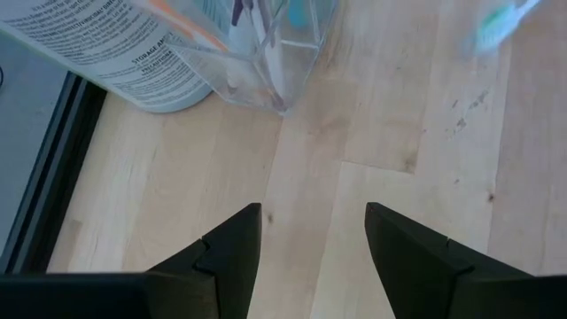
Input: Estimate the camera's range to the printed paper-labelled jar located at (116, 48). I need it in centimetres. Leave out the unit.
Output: 14.7
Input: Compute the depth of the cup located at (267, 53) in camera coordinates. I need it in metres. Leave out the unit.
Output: 0.155
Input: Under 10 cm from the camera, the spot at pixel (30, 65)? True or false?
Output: false
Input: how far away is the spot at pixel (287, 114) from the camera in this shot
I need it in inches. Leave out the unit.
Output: 8.2
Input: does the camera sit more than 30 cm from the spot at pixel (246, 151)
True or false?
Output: false
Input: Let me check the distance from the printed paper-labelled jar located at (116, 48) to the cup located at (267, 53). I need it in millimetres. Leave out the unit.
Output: 78
